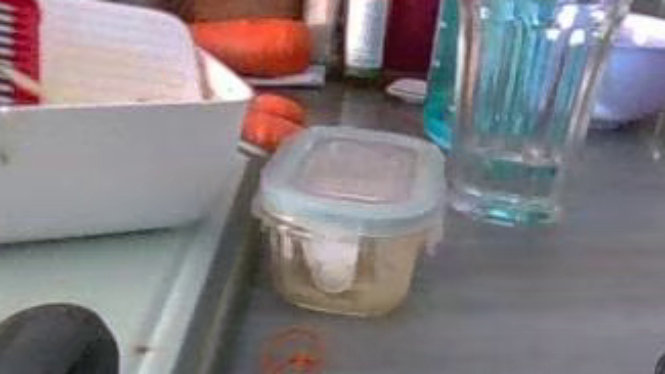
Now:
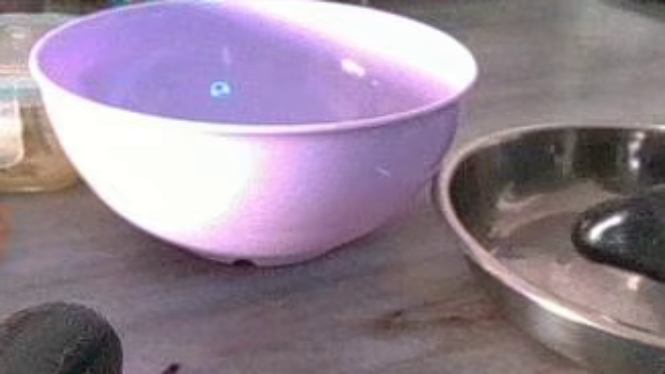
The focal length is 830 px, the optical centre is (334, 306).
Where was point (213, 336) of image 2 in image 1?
out of view
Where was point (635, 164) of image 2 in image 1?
out of view
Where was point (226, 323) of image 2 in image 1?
out of view
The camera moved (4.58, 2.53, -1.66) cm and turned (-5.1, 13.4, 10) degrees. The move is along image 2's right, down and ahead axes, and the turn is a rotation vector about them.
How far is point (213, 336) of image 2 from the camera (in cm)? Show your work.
In image 1: out of view, so can't triangulate
Depth by eye: about 23.5 cm
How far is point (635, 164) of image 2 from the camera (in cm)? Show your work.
In image 1: out of view, so can't triangulate
Depth by eye: about 29.8 cm
